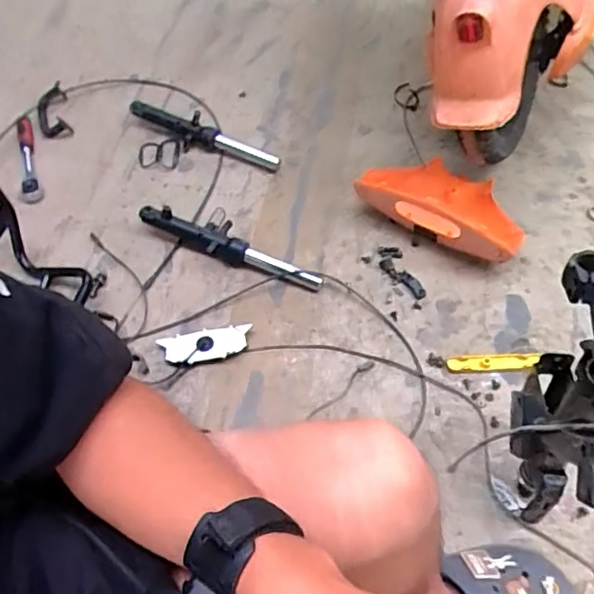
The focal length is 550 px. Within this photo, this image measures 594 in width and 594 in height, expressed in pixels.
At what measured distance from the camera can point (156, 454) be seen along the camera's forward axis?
0.33 metres

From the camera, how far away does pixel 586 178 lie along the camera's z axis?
104.6 centimetres

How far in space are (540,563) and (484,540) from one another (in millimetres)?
73

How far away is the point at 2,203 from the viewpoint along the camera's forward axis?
36.04 inches

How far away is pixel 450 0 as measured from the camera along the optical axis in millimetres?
766

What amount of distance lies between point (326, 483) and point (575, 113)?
1.08 m

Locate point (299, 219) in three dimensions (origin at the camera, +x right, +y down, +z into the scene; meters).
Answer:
(0.004, -0.141, 1.009)

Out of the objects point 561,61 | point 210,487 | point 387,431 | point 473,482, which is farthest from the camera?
point 561,61

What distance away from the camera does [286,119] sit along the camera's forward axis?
1.08 m

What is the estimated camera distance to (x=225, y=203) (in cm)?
101.2

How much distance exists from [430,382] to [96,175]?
728 millimetres

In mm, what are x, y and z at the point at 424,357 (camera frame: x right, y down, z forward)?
(200, 94, 875)

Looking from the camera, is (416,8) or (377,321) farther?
(416,8)

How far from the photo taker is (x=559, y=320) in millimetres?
910

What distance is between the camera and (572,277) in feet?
1.77

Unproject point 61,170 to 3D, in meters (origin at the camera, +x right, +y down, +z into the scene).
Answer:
(-0.465, -0.249, 1.077)

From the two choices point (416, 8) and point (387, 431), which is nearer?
point (387, 431)

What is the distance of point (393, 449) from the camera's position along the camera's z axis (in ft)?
1.16

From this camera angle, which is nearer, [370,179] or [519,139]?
[370,179]

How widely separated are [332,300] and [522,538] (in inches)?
17.17

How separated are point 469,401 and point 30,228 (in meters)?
0.81

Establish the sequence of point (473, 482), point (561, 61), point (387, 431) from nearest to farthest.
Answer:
point (387, 431) < point (473, 482) < point (561, 61)

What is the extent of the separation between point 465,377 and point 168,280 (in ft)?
1.67
